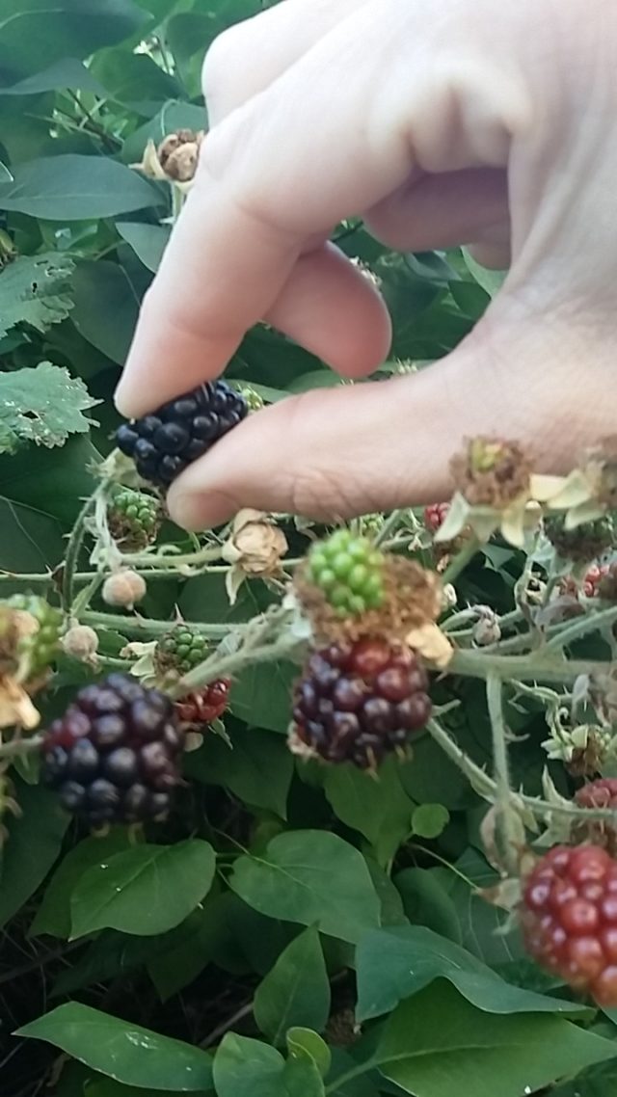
Input: Estimate the camera's range to pixel (612, 479).
Output: 22.2 centimetres
Input: Under 27 centimetres from the camera, the ripe black blackberry seen at (115, 753)? (yes/no)
Output: yes
Input: Using depth, how far is the ripe black blackberry seen at (115, 753) from the unripe green blackberry seen at (348, 573)?
Output: 4.0 centimetres
Input: In the actual world, pixel (591, 278) is how far from pixel (612, 479)?
Output: 3.3 centimetres
Input: What's the as-the-crow-flies distance from pixel (567, 140) to pixel (148, 730)?
Output: 10.4 centimetres
